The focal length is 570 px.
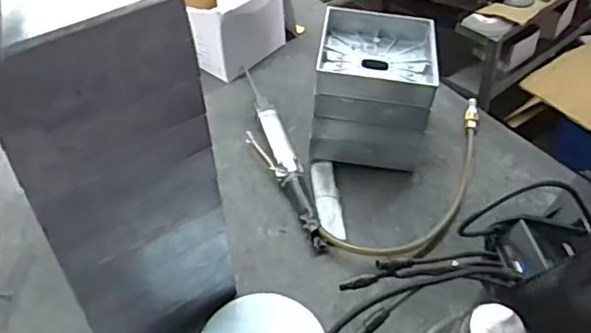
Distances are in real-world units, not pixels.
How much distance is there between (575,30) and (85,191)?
1.79 metres

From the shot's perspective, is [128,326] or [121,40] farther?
[128,326]

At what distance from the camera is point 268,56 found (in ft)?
2.87

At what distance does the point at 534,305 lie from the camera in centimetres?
50.7

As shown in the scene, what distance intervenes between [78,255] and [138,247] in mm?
50

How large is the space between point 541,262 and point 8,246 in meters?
0.54

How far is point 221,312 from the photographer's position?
1.894 ft

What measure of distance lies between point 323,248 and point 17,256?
0.32m

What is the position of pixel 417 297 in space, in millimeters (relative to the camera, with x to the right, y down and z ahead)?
(125, 129, 594)

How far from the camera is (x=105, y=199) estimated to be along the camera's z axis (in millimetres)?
426

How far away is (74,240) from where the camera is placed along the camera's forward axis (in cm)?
43.1

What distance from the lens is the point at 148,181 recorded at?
43.7cm

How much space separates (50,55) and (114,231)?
0.523 feet

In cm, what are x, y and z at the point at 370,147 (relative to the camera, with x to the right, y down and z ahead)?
(9.0, -2.4, 68.0)

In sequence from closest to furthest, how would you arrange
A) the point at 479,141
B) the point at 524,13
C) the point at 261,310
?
the point at 261,310 < the point at 479,141 < the point at 524,13

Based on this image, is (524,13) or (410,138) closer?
(410,138)

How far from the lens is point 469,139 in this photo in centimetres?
73.3

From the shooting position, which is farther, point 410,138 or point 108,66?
point 410,138

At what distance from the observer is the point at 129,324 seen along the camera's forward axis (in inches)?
20.76

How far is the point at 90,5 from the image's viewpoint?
0.35m

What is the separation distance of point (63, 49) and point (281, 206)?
371mm

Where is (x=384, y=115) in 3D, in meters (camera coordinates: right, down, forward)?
(0.101, -0.060, 0.642)

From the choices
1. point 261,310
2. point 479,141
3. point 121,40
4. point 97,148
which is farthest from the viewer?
point 479,141
